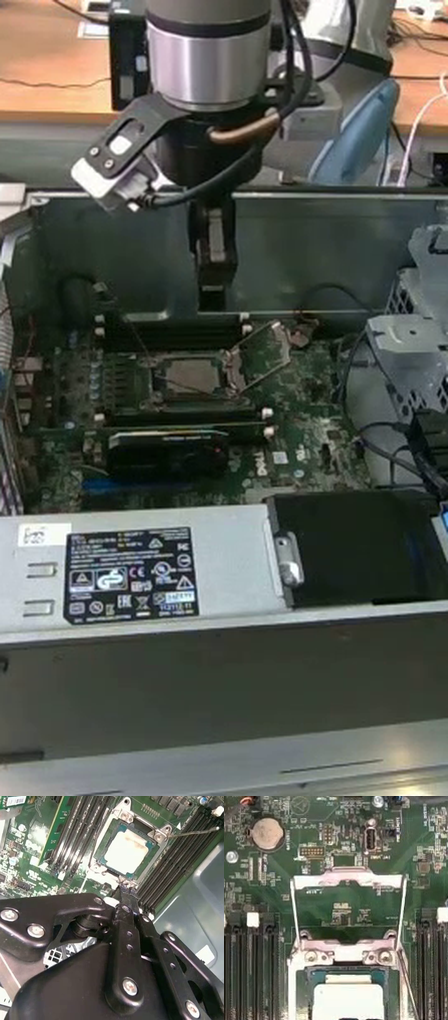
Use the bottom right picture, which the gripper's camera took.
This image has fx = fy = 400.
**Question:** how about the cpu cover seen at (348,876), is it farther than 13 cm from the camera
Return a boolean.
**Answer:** True

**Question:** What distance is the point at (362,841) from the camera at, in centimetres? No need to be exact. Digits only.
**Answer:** 26

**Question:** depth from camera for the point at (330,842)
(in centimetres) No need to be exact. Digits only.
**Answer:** 26

